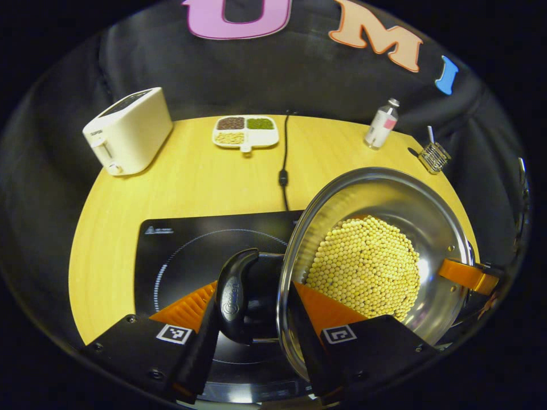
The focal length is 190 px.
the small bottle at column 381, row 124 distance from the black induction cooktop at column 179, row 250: 55.4cm
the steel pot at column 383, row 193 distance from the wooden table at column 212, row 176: 29.5cm
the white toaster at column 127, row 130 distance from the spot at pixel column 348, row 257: 41.5cm
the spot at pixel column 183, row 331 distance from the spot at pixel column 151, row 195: 32.2cm
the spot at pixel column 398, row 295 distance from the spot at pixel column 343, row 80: 58.0cm
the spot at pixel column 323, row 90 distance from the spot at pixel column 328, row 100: 4.8cm
